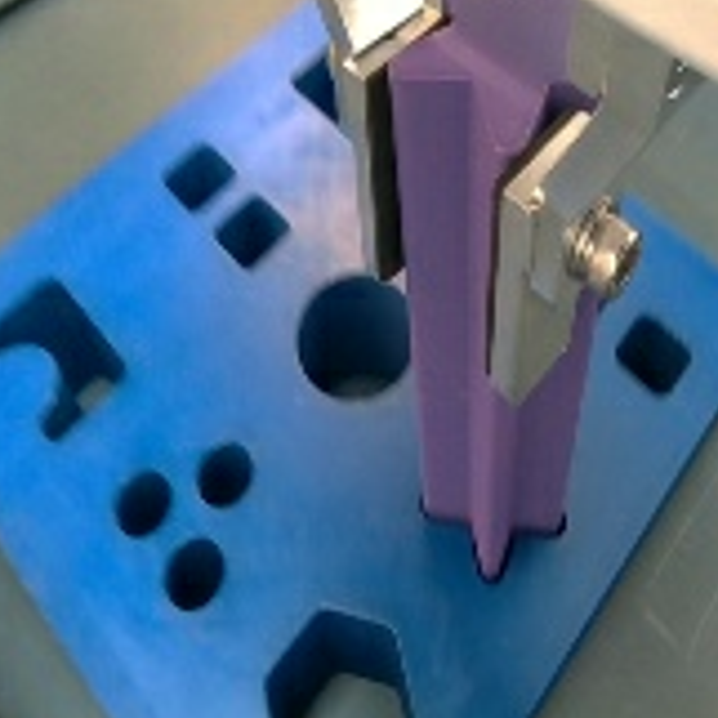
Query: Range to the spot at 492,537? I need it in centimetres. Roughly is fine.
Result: 19 cm
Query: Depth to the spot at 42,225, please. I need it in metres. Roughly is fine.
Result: 0.28 m
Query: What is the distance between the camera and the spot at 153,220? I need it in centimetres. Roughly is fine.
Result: 28 cm
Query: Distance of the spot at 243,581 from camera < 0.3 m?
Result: Yes
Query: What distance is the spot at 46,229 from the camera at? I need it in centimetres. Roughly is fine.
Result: 28 cm
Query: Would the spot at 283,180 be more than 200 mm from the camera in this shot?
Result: Yes
